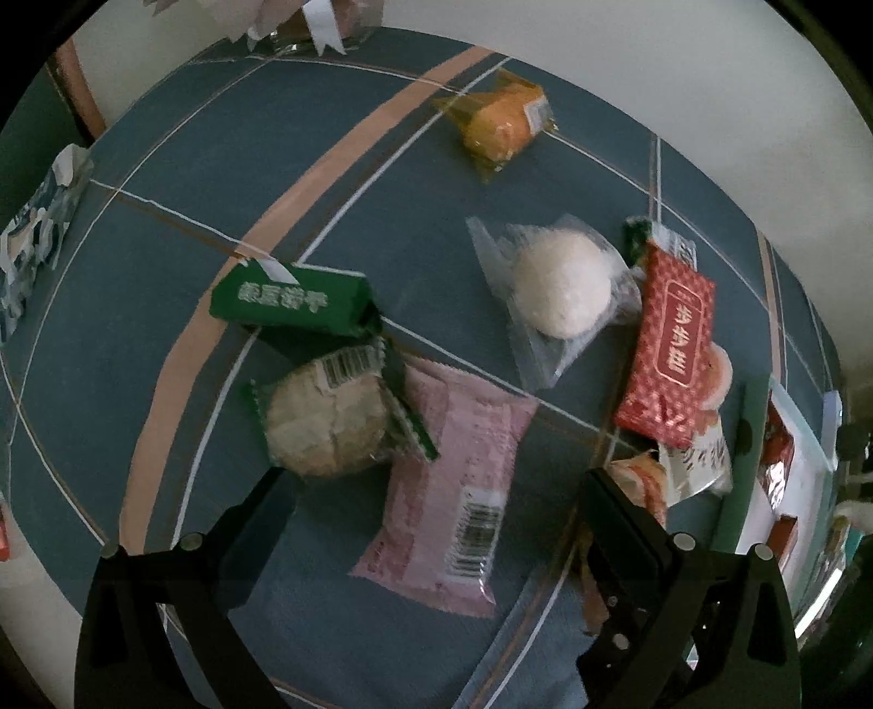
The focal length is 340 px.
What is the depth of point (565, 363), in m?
0.144
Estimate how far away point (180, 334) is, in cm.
14.7
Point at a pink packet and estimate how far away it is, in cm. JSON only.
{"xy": [431, 552], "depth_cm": 11.3}
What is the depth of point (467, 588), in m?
0.114
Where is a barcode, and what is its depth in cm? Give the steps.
Pixel: (350, 362)
Endpoints: (323, 374), (376, 353)
Apparent size = √((376 − 323)² + (374 − 353)²) = 57 px
Real size ≈ 2.4 cm
Distance = focal length × real size ÷ apparent size = 340 × 2.4 ÷ 57 = 14.3 cm
